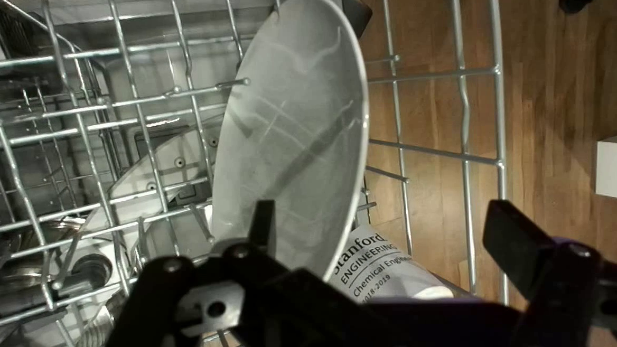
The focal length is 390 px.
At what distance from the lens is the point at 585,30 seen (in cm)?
129.5

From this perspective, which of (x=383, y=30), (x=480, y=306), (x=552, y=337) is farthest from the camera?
(x=383, y=30)

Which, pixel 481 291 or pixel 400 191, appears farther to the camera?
pixel 481 291

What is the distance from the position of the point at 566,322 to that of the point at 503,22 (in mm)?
1299

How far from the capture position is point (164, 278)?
0.102 metres

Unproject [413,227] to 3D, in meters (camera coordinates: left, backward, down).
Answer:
(-0.312, -1.144, 0.161)

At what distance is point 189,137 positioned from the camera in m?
0.337

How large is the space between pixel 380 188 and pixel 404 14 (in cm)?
47.0

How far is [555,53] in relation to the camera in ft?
4.148

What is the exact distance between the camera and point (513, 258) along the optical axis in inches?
5.46

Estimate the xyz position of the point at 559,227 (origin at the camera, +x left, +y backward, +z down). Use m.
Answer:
(-0.920, -1.418, 0.198)

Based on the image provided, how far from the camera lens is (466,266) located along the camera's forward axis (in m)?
1.256

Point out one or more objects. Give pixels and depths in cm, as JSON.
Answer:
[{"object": "printed cup", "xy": [386, 273], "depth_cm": 29.9}, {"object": "wooden floor", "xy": [551, 118], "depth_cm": 130.7}]

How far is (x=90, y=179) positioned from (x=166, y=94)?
1.458ft

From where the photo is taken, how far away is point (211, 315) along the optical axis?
0.114m

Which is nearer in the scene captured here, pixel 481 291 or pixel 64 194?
pixel 64 194

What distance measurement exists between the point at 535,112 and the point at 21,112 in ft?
4.505

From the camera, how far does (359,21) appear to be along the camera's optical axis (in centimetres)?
94.1
